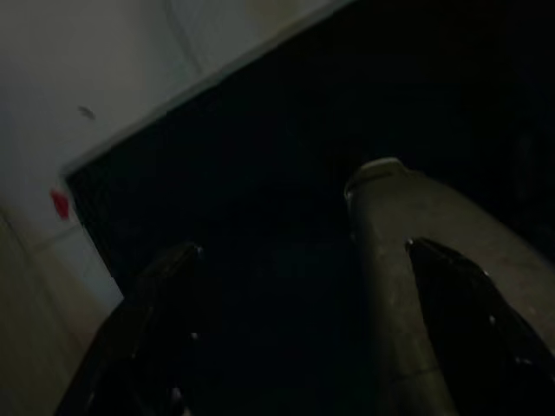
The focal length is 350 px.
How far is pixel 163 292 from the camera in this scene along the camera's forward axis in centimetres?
7.9

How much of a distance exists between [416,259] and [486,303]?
0.031 m

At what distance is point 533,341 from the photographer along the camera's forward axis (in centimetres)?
6.7

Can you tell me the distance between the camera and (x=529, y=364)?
6.3 cm

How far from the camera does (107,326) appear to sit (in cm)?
7.1

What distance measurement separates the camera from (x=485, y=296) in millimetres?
76

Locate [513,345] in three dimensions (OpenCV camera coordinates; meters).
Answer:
(0.044, 0.026, 0.066)

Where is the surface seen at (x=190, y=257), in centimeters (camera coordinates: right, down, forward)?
(-2.4, 1.4, 9.6)

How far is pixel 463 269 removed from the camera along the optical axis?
84 millimetres

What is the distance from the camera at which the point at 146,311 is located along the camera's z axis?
0.239 ft

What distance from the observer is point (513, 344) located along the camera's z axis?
66mm

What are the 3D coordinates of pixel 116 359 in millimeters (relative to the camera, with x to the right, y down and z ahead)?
(-30, 28, 64)

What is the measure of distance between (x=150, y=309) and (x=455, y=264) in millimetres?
71

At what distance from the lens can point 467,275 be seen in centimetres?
8.2
